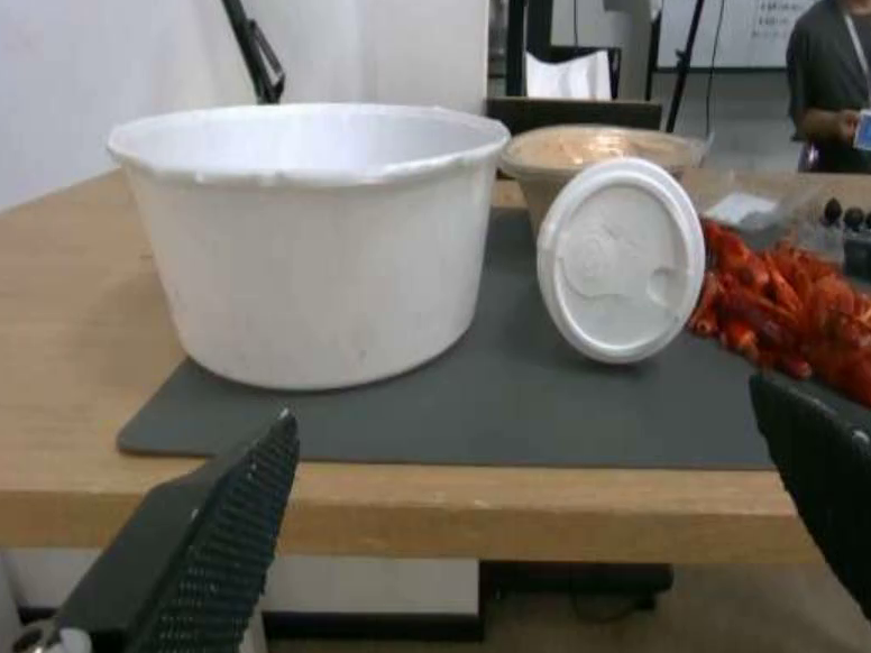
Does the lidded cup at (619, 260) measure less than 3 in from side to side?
No.
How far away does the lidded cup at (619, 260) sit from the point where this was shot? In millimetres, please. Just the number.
301
